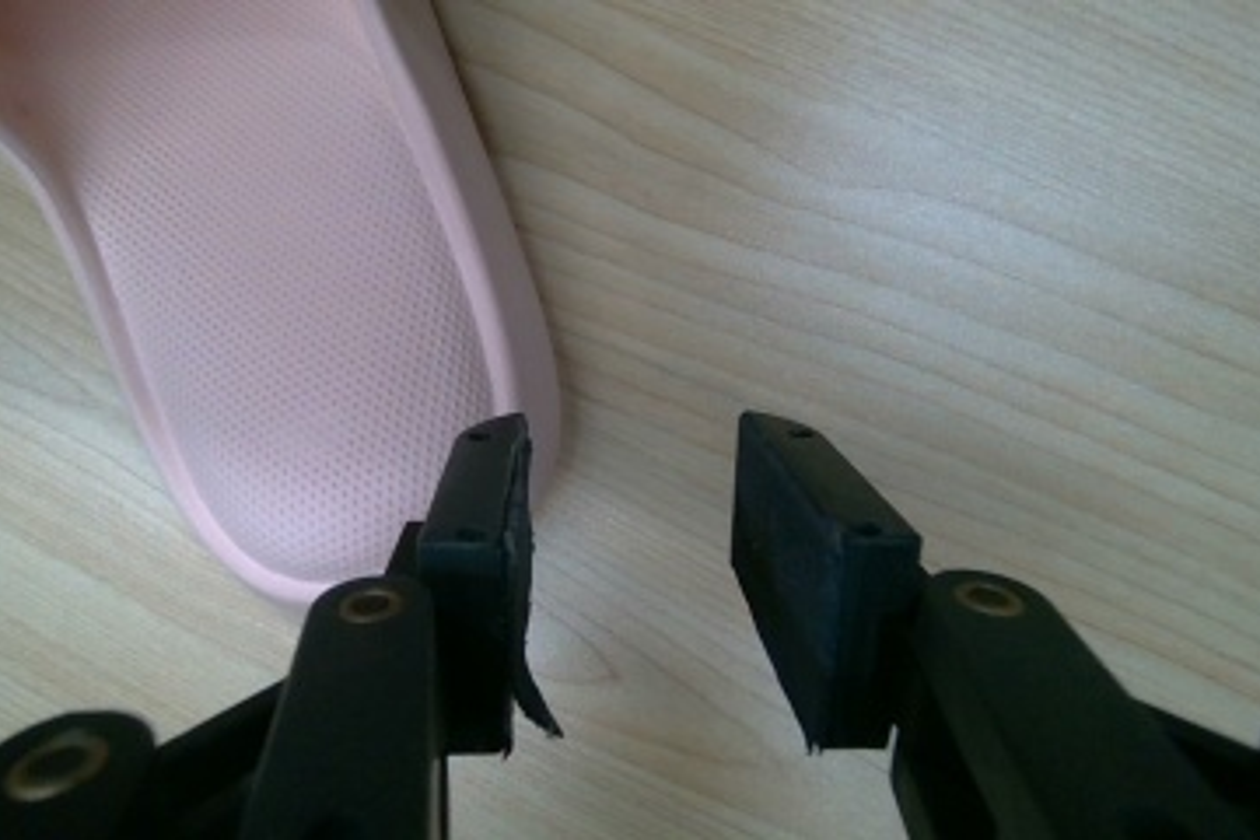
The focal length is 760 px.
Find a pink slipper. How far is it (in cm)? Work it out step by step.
Position in the image: (239, 138)
Edges: (93, 311), (445, 52)
Span in the image = √((445 − 93)² + (311 − 52)²) = 437 px
Actual span ≈ 9.2 cm
Distance from the camera = focal length × actual span ÷ span in the image = 760 × 9.2 ÷ 437 = 16.0 cm
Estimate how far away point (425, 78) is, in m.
0.15
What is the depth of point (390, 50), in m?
0.15
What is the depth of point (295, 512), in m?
0.15
